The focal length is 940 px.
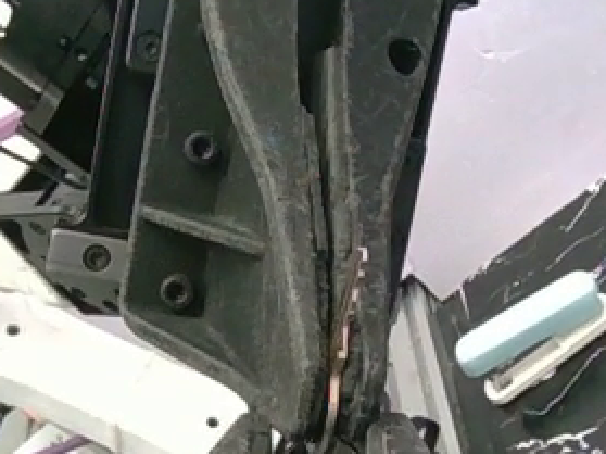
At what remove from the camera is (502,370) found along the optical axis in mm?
634

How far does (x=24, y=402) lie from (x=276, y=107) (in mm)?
400

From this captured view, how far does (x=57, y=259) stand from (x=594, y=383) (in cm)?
45.9

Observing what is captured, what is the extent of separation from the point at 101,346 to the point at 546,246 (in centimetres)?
37.3

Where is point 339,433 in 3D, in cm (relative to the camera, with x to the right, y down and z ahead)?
(0.6, 3.0, 13.6)

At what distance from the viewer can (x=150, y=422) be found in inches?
19.79

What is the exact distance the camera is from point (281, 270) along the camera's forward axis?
0.153 meters

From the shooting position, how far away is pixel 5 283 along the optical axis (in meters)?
0.409

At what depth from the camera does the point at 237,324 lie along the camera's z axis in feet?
0.583

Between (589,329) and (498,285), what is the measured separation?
0.465 feet

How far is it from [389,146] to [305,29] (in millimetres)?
32

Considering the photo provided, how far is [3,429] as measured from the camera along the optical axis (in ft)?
4.294

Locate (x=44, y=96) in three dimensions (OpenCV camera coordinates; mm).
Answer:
(-73, -36, 279)

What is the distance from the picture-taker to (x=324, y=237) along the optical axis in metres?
0.156

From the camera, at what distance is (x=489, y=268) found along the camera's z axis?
76.6 centimetres

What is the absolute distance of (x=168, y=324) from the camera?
0.187m

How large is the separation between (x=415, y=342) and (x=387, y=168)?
2.021 feet

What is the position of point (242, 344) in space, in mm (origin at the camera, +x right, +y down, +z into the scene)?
(-11, 22, 173)
